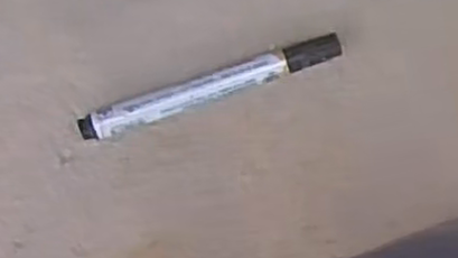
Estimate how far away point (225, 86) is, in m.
0.441
